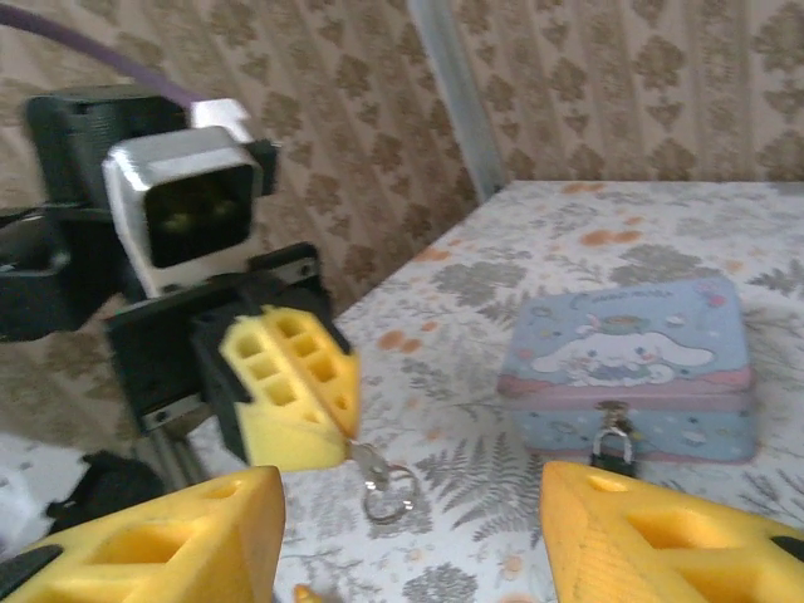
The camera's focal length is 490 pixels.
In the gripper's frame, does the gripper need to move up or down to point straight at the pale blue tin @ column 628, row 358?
You'd move down.

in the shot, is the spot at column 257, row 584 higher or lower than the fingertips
In the shot, the spot at column 257, row 584 appears lower than the fingertips.

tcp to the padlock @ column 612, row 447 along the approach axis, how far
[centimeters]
Roughly 21.5 centimetres ahead of the tips.

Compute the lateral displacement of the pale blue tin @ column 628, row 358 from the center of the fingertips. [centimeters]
About 16.7 centimetres right.

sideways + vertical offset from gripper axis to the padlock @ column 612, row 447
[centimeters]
It's 15.6 centimetres right and 18.3 centimetres down.

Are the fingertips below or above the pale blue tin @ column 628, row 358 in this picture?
In the picture, the fingertips are below the pale blue tin @ column 628, row 358.

